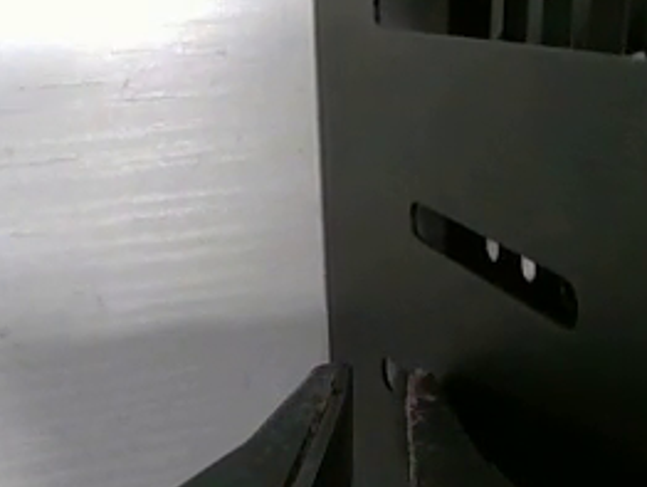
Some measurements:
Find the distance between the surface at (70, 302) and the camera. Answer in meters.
0.190m

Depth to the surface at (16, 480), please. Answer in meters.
0.195m

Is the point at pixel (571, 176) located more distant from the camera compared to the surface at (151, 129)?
No

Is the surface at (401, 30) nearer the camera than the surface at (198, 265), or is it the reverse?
The surface at (401, 30)

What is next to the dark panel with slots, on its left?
A pale, shiny surface is to the left of the dark panel.

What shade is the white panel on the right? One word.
Grey

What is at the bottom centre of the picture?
It is a pair of dark gripper jaws.

